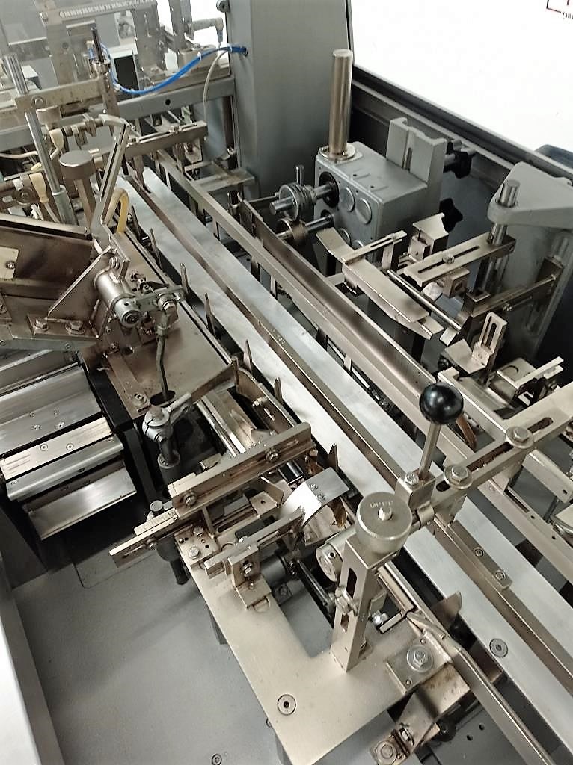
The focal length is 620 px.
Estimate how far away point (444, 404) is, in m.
0.45
